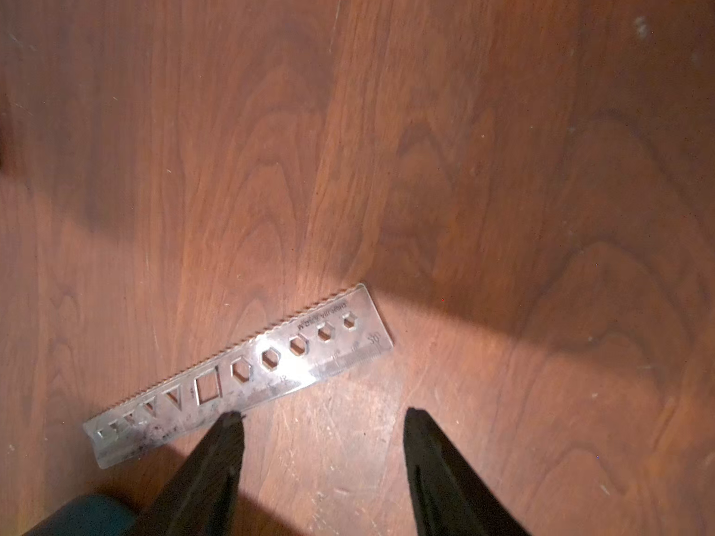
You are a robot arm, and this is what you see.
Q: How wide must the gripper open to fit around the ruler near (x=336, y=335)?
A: 3.1 cm
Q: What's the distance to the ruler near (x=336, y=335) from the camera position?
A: 14.5 cm
